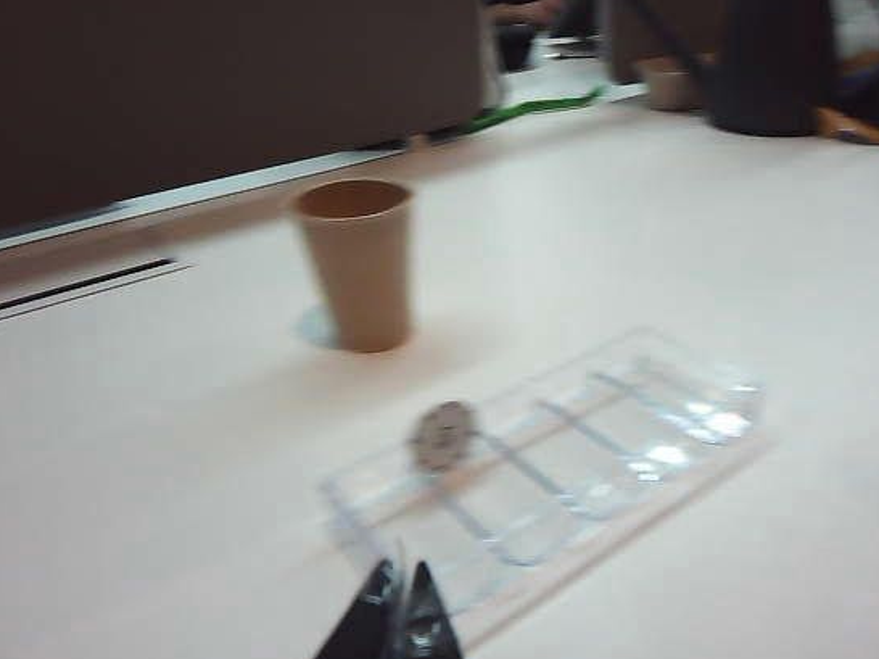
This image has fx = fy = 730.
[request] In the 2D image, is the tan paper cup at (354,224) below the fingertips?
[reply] Nope.
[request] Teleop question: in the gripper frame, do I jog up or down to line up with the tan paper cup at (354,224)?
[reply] Down.
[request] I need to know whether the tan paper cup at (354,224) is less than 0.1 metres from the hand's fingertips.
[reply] Nope.
